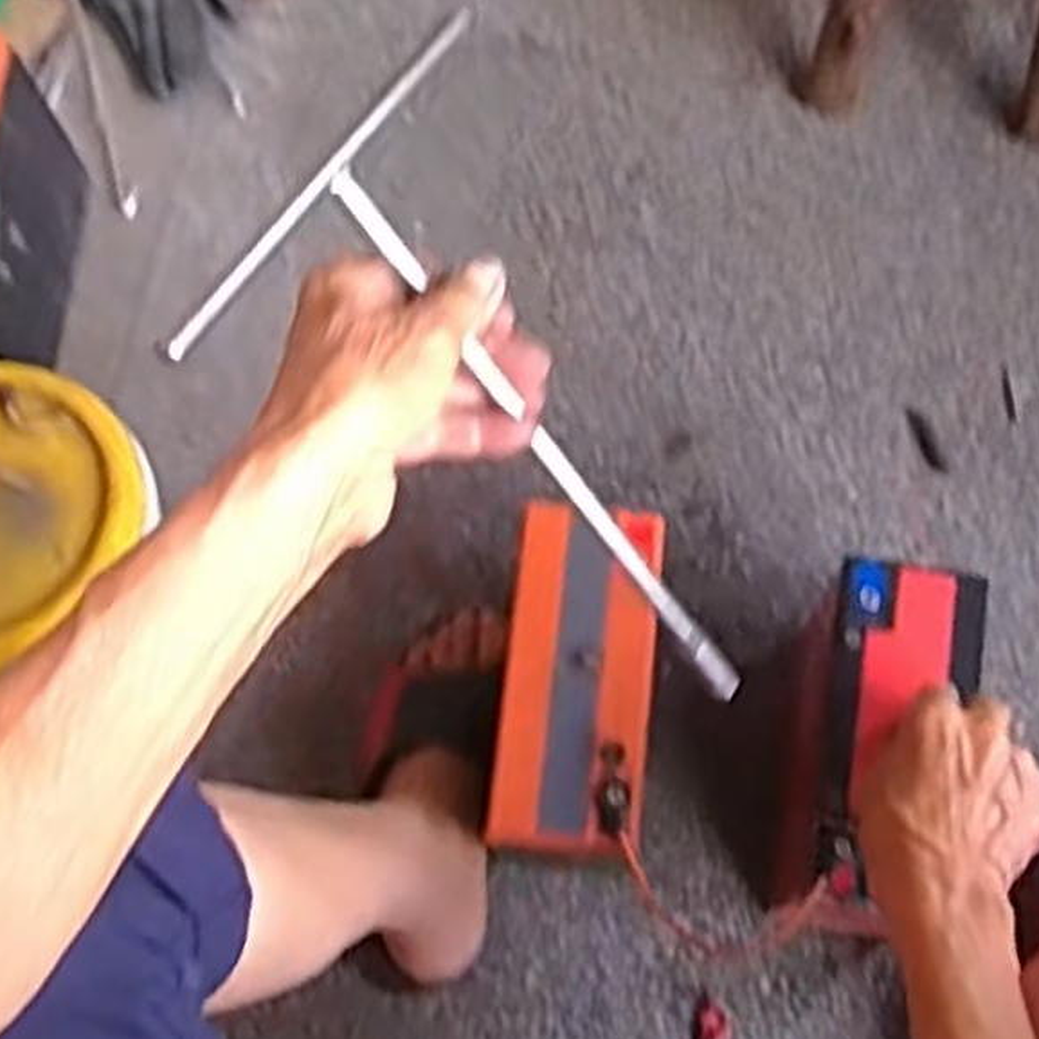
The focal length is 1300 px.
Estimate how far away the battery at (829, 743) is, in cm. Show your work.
Edges: (905, 562), (844, 933)
True size ≈ 21.5 cm
Size in pixels = √((905 − 844)² + (933 − 562)²) = 376 px
Depth = focal length × true size / size in pixels = 1300 × 21.5 / 376 = 74.3 cm
